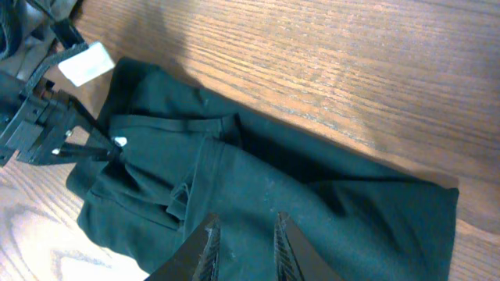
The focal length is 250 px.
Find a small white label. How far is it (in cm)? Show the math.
Pixel: (91, 63)
Edge pixels: (66, 77), (107, 53)
Apparent span = √((107 - 66)² + (77 - 53)²) = 48 px
Real span ≈ 4.3 cm
Depth = focal length × real span / apparent span = 250 × 4.3 / 48 = 22.4 cm
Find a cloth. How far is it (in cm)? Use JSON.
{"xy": [214, 159], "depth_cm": 24.9}
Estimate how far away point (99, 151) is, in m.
0.269
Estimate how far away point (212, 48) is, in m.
0.304
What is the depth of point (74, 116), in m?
0.238
